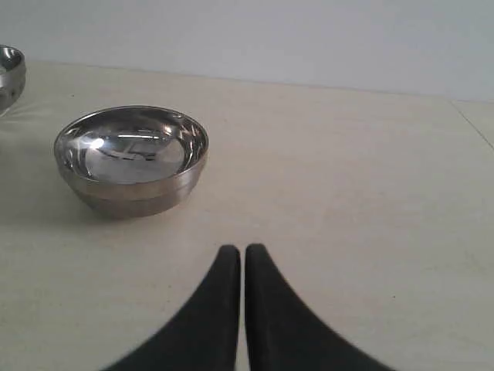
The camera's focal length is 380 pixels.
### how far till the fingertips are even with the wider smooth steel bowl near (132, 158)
30.4 centimetres

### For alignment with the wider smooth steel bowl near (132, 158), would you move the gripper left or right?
Left

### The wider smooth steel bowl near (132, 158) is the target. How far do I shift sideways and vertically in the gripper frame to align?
Left by 12.3 centimetres, down by 6.5 centimetres

